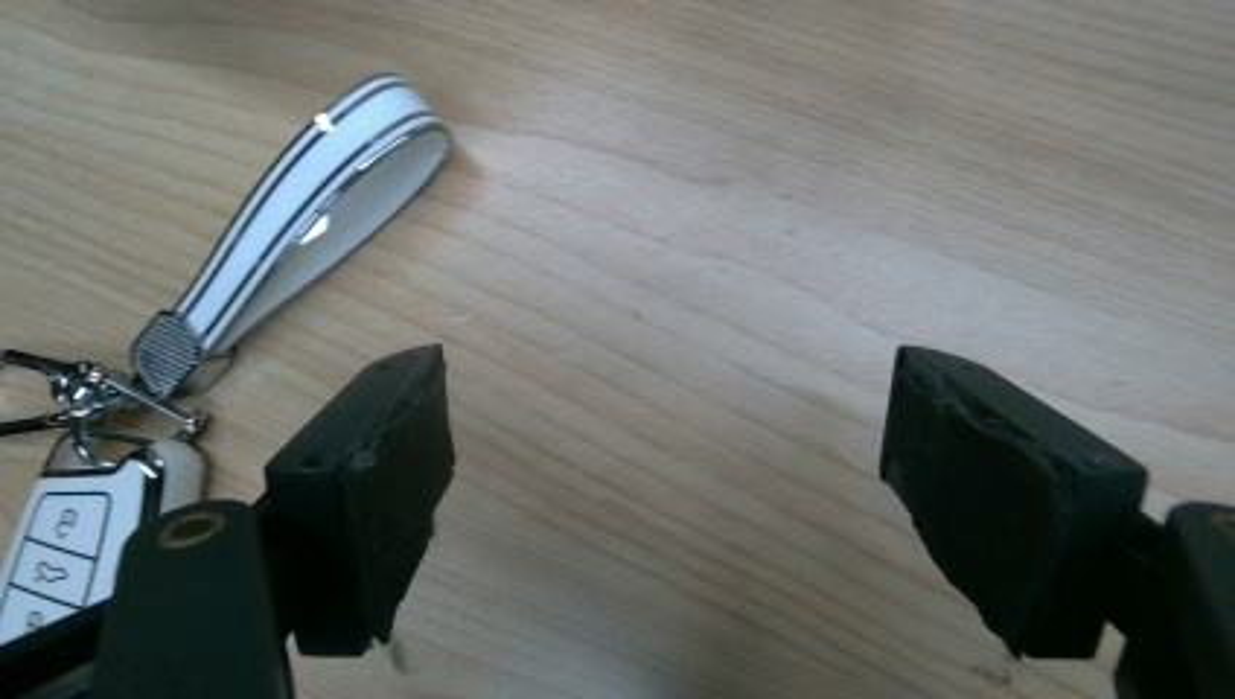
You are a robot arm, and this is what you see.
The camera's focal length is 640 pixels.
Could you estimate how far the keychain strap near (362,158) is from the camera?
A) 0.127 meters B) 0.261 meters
A
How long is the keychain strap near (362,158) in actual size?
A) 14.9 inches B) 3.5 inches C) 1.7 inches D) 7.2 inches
B
